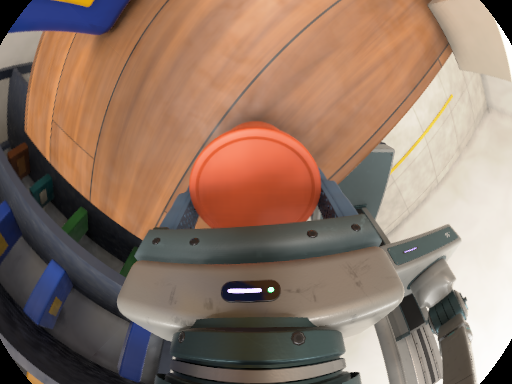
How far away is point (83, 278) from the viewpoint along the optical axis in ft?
1.23

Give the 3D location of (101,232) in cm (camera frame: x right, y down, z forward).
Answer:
(-90.7, 23.8, 74.7)

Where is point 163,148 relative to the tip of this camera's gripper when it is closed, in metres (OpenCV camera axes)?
(-0.108, -0.040, 0.020)

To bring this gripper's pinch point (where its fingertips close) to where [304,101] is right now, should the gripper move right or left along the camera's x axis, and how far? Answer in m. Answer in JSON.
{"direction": "right", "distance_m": 0.049}

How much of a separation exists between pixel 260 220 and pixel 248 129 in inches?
2.75

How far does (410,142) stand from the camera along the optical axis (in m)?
0.91

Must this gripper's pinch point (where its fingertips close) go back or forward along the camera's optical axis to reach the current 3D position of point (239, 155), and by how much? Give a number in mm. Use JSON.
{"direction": "back", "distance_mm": 55}

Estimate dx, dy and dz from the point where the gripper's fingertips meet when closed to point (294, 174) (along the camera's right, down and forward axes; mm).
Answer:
(25, -1, -48)

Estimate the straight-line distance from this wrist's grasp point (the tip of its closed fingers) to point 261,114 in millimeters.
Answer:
67

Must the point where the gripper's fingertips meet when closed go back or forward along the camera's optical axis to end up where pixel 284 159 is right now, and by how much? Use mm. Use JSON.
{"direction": "back", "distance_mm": 53}

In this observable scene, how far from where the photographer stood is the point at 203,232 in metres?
0.08

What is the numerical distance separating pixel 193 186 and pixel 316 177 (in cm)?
8.4

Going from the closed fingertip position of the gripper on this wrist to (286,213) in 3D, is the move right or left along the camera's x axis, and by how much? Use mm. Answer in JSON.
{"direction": "right", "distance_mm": 23}

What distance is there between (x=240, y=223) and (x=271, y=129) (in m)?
0.07

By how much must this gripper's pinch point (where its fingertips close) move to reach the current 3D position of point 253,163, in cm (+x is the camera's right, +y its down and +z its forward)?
(-0.2, -0.7, -5.2)

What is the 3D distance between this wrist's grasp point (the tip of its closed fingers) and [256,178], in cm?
4.6

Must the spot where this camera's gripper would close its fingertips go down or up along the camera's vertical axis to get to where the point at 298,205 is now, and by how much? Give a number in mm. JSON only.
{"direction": "down", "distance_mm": 21}

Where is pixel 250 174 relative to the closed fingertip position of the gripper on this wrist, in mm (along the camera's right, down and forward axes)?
(-4, -1, -48)

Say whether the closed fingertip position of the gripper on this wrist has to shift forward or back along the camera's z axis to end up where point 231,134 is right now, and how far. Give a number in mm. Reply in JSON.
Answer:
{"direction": "back", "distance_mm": 64}

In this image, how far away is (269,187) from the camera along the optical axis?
0.12 meters
